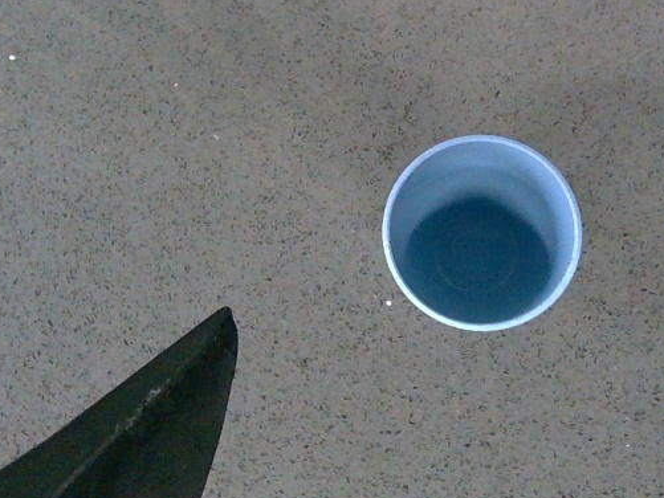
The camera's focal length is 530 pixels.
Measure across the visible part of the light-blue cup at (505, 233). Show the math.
Physical span ≈ 7.7 cm
Edge pixels: (382, 233), (581, 233)
Span in the image = 581 − 382 = 199 px
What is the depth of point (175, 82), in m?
0.354
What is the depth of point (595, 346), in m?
0.291
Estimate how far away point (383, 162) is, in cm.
32.6
